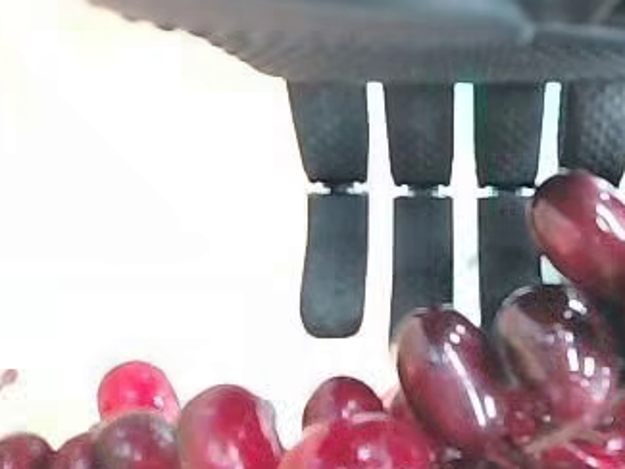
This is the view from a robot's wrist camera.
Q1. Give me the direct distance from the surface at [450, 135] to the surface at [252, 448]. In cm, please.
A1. 7.2cm

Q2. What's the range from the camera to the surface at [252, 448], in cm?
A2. 10.3cm

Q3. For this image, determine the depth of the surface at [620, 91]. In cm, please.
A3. 9.0cm

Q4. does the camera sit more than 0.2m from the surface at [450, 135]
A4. nope

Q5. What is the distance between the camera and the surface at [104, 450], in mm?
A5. 126mm

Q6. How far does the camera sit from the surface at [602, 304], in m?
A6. 0.090m

